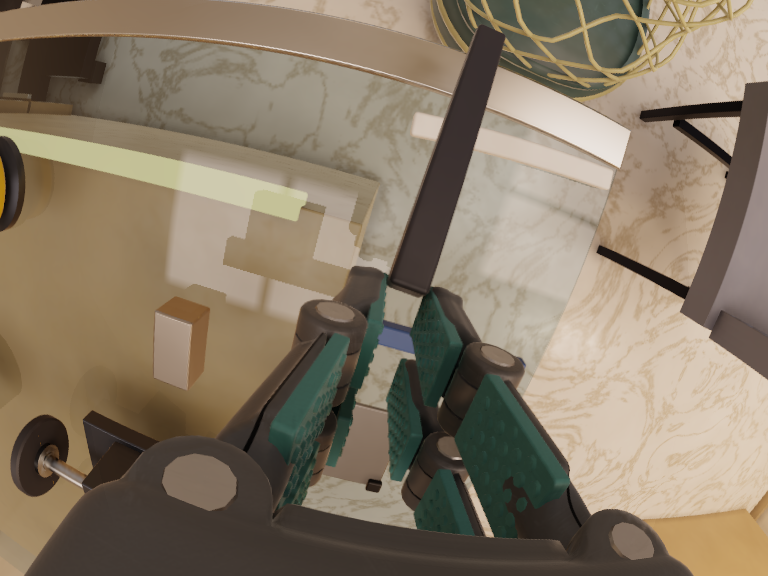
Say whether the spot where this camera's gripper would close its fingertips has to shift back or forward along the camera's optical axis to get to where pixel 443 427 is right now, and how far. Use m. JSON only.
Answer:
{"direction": "back", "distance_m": 0.035}

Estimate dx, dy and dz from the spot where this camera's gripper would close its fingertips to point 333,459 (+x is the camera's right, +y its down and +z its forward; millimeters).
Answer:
(-16, 25, -22)

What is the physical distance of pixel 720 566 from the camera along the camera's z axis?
1097mm

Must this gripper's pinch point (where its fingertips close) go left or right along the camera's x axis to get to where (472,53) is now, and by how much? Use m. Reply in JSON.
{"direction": "right", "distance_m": 0.037}

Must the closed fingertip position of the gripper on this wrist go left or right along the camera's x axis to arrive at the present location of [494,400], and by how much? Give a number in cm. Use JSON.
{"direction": "right", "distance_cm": 2.2}

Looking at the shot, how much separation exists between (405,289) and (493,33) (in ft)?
0.412

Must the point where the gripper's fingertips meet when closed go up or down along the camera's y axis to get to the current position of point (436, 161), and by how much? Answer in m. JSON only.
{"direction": "up", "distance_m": 0.070}

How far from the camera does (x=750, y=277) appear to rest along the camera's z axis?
51.7cm

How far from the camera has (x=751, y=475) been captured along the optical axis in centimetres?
144.3

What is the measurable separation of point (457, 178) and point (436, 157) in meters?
0.011

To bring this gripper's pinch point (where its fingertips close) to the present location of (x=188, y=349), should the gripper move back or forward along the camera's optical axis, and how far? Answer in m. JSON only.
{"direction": "forward", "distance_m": 0.100}

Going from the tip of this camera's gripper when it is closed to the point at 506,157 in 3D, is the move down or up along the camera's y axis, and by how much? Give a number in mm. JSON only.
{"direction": "up", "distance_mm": 100}

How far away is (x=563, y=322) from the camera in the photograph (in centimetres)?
110.8

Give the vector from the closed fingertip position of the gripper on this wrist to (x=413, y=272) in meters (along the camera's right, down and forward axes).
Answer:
(0.009, -0.030, 0.000)

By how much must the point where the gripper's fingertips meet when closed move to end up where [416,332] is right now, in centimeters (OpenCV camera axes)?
(1.0, -1.0, 0.6)

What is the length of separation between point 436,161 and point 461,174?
0.033 feet

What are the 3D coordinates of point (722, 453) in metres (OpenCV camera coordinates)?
(1.768, 0.864, 1.345)

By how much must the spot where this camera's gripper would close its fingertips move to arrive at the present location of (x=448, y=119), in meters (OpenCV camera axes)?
(0.023, -0.089, 0.009)

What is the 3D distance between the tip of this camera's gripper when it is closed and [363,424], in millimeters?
162

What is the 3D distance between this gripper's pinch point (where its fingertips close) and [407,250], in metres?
0.038
